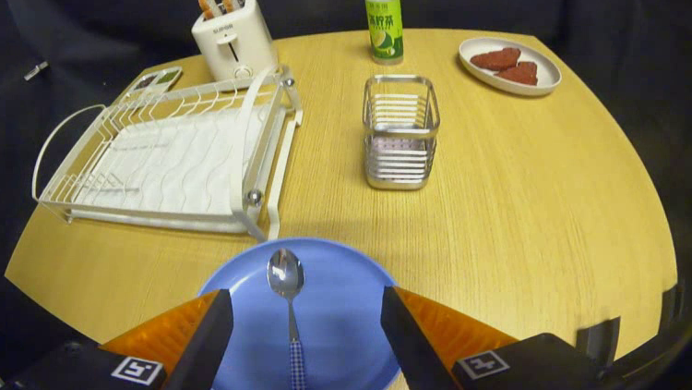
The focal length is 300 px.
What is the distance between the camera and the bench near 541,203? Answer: ~28.5 cm
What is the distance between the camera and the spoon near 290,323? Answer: ~24.0 cm
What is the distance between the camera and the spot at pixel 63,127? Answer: ~65.3 cm
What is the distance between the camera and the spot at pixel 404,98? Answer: ~32.7 cm
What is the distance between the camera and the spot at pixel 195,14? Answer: ~59.9 cm
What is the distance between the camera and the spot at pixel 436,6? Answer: ~61.9 cm
